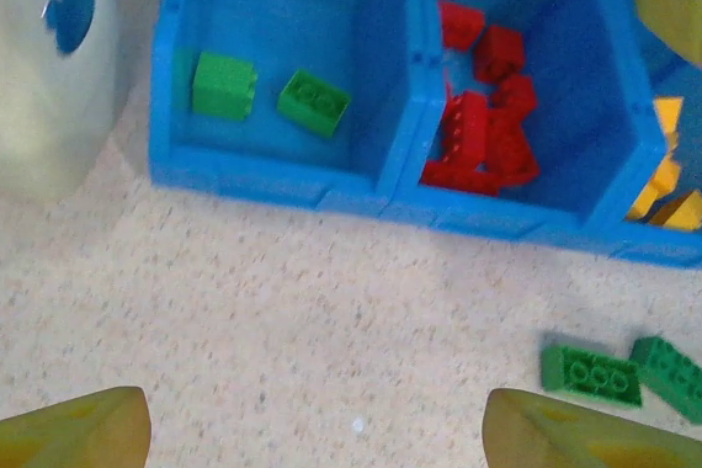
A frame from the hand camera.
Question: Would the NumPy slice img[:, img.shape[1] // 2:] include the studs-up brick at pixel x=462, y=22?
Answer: yes

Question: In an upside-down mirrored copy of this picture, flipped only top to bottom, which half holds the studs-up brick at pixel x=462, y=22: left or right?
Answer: right

